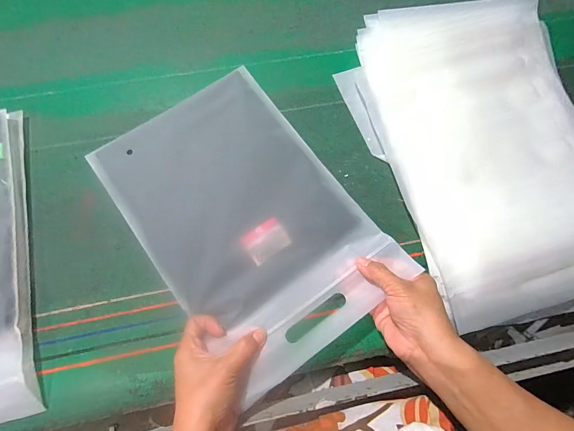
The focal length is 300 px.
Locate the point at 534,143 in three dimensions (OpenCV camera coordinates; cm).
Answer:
(33.0, -9.6, 40.3)

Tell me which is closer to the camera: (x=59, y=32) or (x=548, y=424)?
(x=548, y=424)

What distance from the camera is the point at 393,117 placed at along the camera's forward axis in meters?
0.41

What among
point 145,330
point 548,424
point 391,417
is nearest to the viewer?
point 548,424

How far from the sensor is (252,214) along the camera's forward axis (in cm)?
36.9

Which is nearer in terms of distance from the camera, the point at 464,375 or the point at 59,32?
the point at 464,375

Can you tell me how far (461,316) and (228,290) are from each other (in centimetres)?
26.6

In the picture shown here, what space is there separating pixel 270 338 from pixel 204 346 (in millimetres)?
72

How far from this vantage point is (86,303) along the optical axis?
0.36 metres

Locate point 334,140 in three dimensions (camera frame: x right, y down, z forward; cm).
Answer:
(6.6, -10.4, 42.1)

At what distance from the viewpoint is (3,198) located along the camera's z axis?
0.36 metres

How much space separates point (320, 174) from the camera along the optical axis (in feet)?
1.26

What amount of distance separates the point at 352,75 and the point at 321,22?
0.11 meters

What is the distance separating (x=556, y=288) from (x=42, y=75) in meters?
0.74

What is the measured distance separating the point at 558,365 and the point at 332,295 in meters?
0.29

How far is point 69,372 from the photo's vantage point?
33.9 cm

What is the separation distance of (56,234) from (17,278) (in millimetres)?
61

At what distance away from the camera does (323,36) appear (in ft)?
1.50

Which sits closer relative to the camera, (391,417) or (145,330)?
(391,417)

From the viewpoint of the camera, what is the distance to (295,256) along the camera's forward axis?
362 mm

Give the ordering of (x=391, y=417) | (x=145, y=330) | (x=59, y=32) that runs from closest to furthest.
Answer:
(x=391, y=417)
(x=145, y=330)
(x=59, y=32)

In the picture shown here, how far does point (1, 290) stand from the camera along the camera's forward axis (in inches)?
13.17

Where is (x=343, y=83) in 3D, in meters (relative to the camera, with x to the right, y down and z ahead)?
(0.082, -0.190, 0.436)
